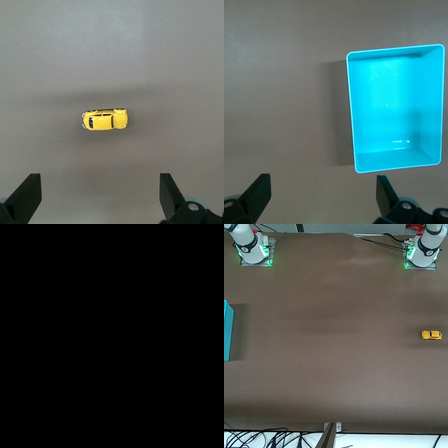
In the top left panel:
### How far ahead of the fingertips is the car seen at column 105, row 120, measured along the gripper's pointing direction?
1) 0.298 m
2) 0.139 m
1

